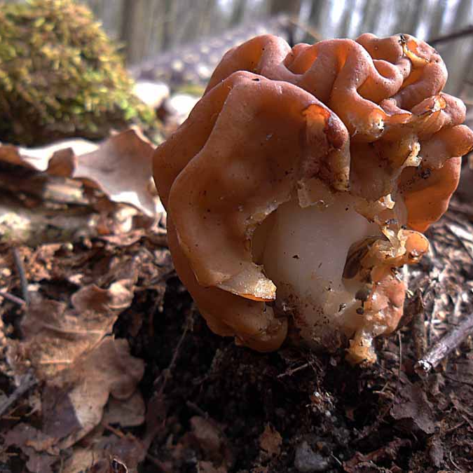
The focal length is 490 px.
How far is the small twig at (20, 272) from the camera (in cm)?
26.5
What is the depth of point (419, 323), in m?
0.24
